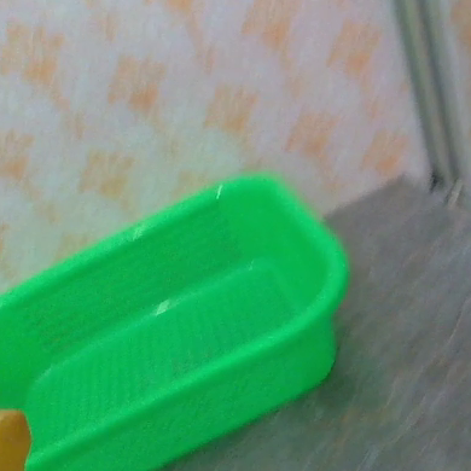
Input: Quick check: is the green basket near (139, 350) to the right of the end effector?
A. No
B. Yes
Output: A
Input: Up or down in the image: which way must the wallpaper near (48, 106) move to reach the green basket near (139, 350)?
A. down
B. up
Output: A
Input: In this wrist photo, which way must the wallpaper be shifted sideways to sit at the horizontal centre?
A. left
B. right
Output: B
